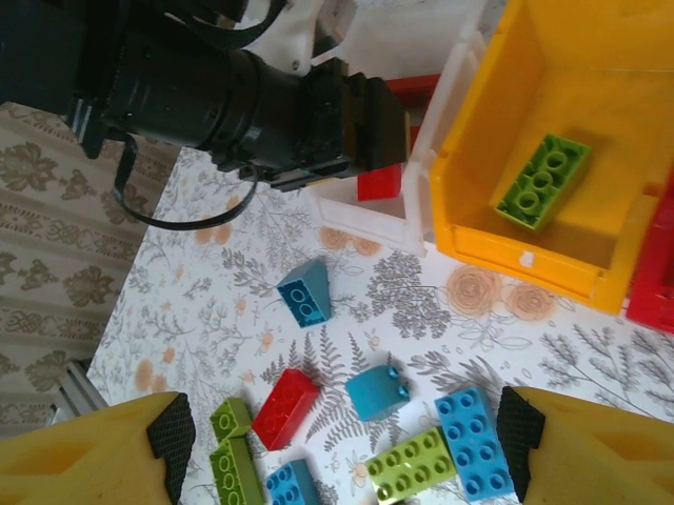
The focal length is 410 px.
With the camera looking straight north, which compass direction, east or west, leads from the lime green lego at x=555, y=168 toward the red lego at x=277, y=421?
west
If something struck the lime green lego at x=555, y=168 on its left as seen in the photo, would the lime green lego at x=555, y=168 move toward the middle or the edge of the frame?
the edge
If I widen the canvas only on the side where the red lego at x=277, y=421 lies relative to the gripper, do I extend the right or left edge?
left
